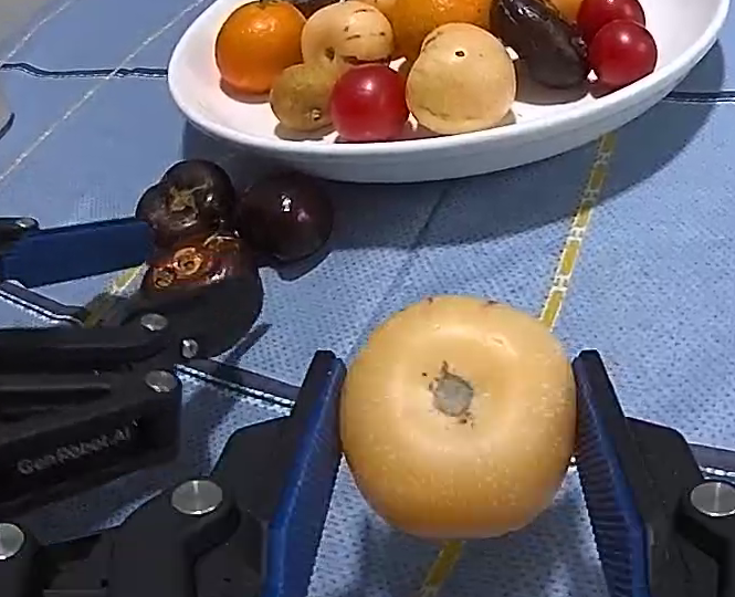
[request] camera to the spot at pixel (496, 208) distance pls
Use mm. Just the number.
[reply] 229
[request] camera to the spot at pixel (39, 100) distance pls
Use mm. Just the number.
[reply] 410
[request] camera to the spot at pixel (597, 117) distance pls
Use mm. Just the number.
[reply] 194
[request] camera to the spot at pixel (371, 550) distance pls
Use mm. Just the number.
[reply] 159
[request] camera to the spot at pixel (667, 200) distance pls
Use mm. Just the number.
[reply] 211
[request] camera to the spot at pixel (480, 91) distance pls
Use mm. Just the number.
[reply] 221
